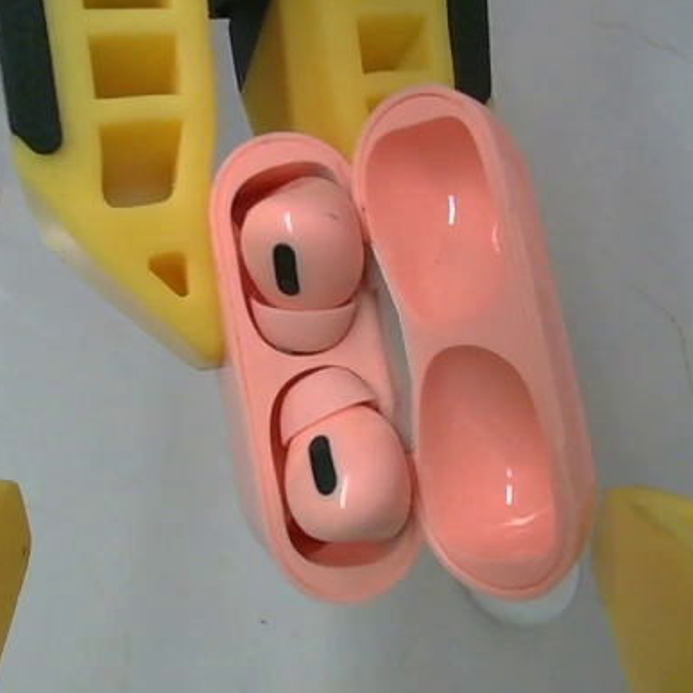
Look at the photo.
With respect to the gripper, is the pink case at [437, 183] located on the left or on the right?
=> Right
If the hand keeps moving straight where it points, how far until the fingertips are level with the pink case at [437, 183]?
=> Approximately 12 mm
To aim at the earbud at [346, 466], where should the TCP go, across and up or down?
=> Right 4 mm, up 16 mm
